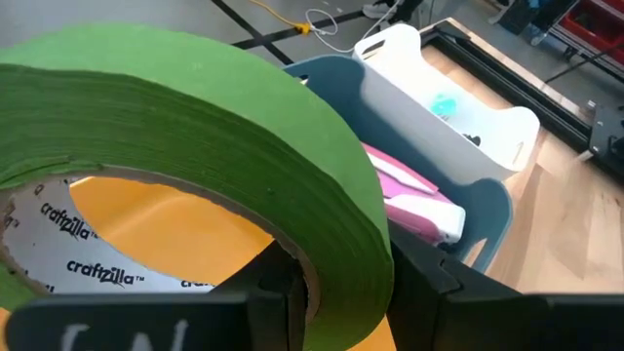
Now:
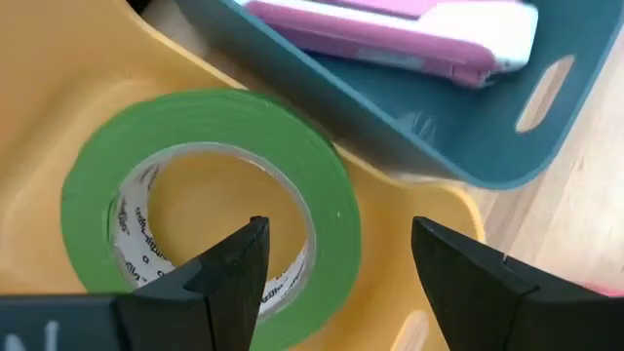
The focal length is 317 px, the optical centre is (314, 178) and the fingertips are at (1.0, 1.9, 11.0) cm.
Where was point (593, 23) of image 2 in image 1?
[495, 222]
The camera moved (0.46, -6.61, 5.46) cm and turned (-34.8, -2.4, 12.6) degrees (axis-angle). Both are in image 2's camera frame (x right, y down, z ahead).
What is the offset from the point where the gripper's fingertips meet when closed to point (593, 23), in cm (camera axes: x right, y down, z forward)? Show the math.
In image 1: (495, 222)
Lens distortion: small
Corrected for the turn = (495, 222) rotated by (34.8, 2.4, -12.6) degrees = (526, -37)
Disparity in x = 526 - 593 = -67 px
Pixels from centre = 526 - 314 = 212 px
Depth = (focal length * move right - pixels from centre * move ahead) / disparity = (317 * 0.46 - 212 * 5.46) / (-67) = (145.82 - 1157.52) / (-67) = -1011.7 / (-67) = 15.1 cm
Right of the camera ≈ 13.5 cm
Down from the camera ≈ -7.5 cm
From the fingertips = (right, down, depth) - fingertips = (13.5, -7.5, 15.1) - (1.0, 1.9, 11.0) = (12.5, -9.4, 4.1) cm
Between the fingers? no
